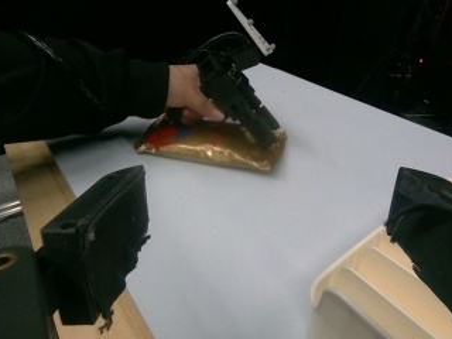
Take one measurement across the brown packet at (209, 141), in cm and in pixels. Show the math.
Physical size ~ 19.3 cm
Endpoints: (144, 133), (281, 151)
Size in the image = sqrt((281 - 144)**2 + (151 - 133)**2) = 138 px
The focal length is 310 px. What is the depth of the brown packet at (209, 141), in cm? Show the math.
Distance from the camera = focal length * physical size / size in the image = 310 * 19.3 / 138 = 43.4 cm
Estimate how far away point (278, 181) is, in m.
0.376
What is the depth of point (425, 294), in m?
0.192
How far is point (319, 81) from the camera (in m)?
1.611
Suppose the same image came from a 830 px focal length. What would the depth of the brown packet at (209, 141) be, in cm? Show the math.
Distance from the camera = focal length * physical size / size in the image = 830 * 19.3 / 138 = 116.1 cm
